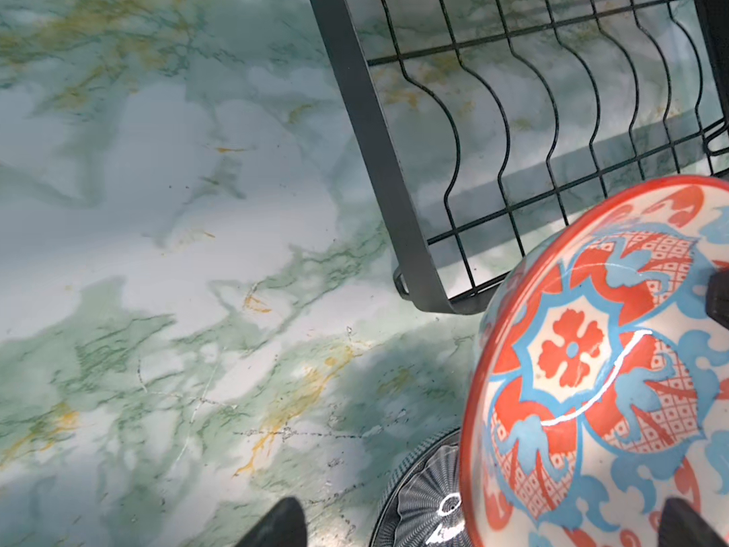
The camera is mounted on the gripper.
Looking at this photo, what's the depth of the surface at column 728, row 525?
~0.126 meters
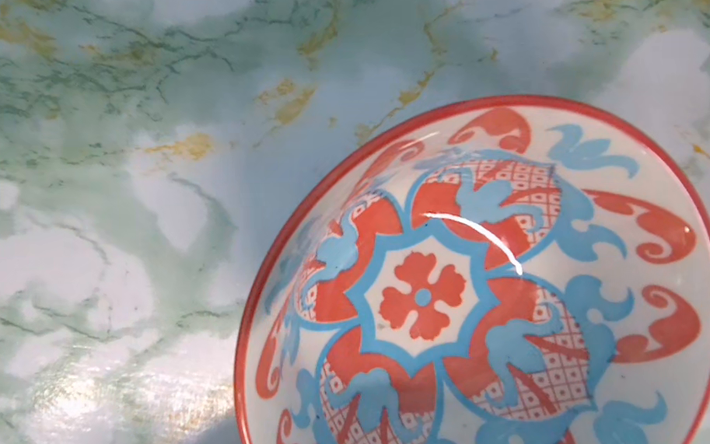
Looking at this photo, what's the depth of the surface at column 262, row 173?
~0.166 meters
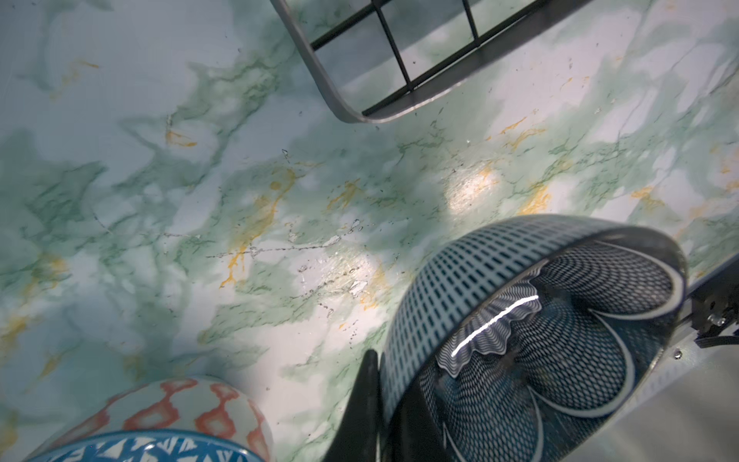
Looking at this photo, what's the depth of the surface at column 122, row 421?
~0.104 meters
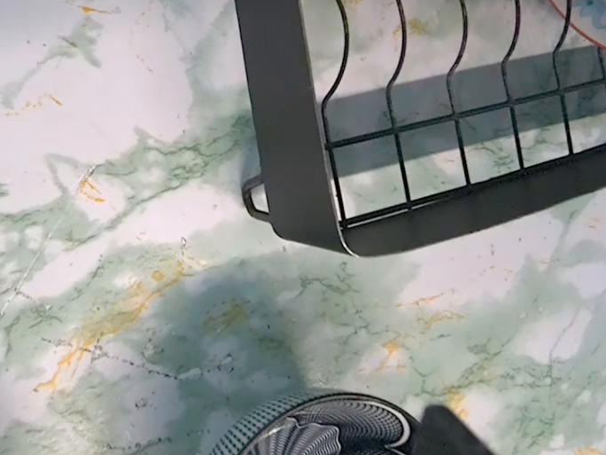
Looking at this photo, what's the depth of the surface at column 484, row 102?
~0.349 meters
